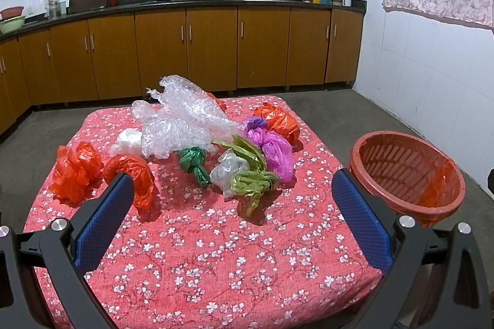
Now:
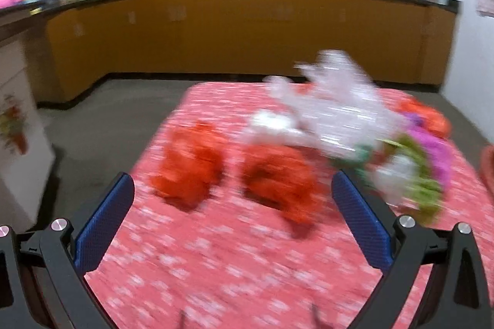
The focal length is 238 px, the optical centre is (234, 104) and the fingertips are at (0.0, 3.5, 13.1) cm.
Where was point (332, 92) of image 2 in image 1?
[171, 110]
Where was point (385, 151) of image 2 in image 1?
[217, 151]
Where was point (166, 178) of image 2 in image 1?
[57, 185]
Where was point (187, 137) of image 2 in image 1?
[68, 154]
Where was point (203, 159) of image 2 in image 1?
[80, 169]
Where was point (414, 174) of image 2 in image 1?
[242, 168]
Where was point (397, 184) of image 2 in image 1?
[225, 177]
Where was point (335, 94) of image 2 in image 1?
[173, 111]
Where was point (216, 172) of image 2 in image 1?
[94, 179]
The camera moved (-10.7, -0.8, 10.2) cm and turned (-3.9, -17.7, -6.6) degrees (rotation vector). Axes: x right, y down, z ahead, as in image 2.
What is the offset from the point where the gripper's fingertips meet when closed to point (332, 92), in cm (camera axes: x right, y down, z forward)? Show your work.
Match in image 1: (171, 110)
Lens distortion: too large to triangulate
Depth by eye: about 28.8 cm
Right of the camera: about 12.7 cm
Down from the camera: about -1.5 cm
From the fingertips = (right, down, depth) - fingertips = (12.7, -1.5, 28.8) - (0.0, 3.5, 13.1) = (12.7, -5.0, 15.7) cm
Would the fingertips close on that exact spot? no
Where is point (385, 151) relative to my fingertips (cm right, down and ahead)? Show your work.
Match in image 1: (217, 151)
Lens distortion: too large to triangulate
Depth by eye: about 24.3 cm
Right of the camera: about 18.4 cm
Down from the camera: about 5.7 cm
From the fingertips = (right, down, depth) - fingertips = (18.4, 5.7, 24.3) - (0.0, 3.5, 13.1) = (18.4, 2.2, 11.2) cm
Would the fingertips close on that exact spot? no
